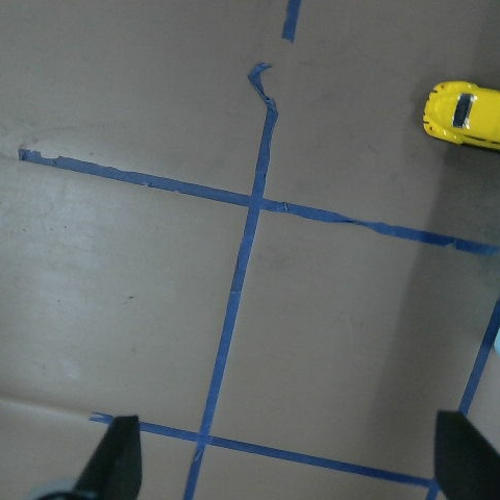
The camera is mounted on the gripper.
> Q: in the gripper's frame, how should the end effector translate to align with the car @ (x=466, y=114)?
Right by 6.1 inches, up by 5.6 inches.
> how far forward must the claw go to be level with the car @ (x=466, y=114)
8.9 inches.
